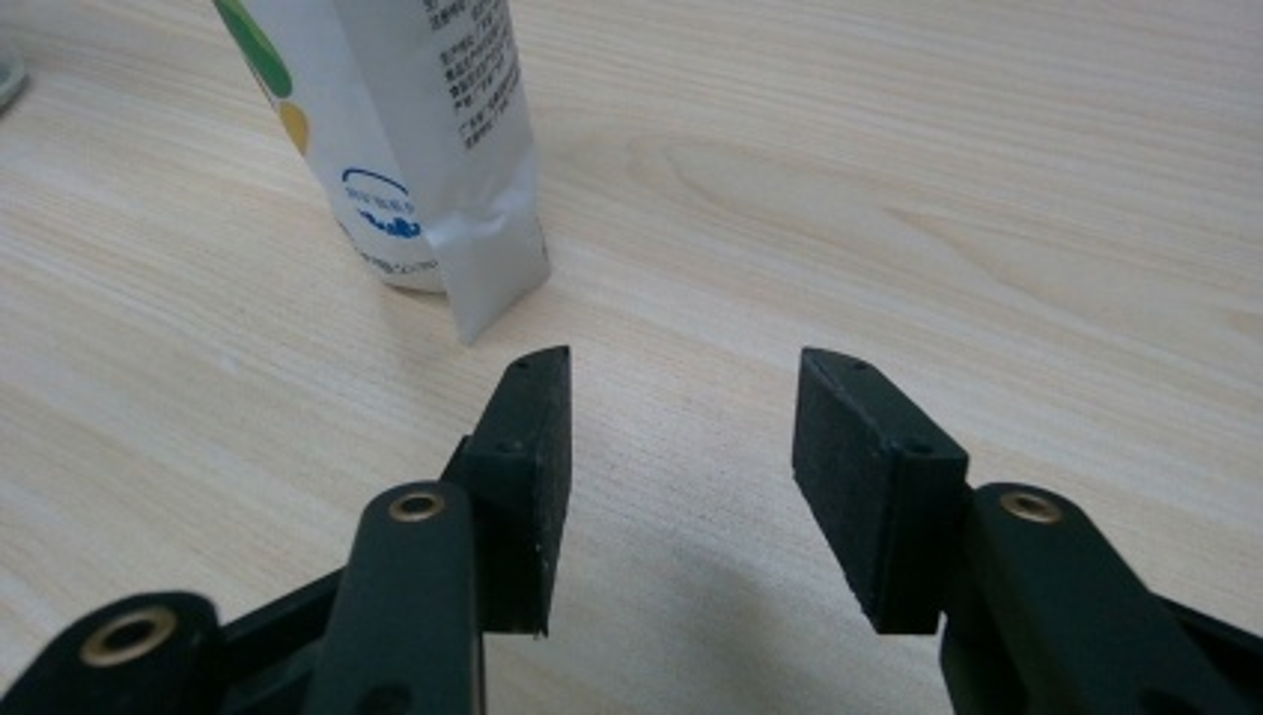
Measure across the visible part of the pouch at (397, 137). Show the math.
True size ≈ 4.7 cm
Endpoints: (319, 183), (520, 67)
Size in pixels = sqrt((520 - 319)^2 + (183 - 67)^2) = 232 px
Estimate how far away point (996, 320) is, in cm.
16.1
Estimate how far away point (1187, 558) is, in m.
0.125
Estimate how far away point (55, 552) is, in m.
0.126
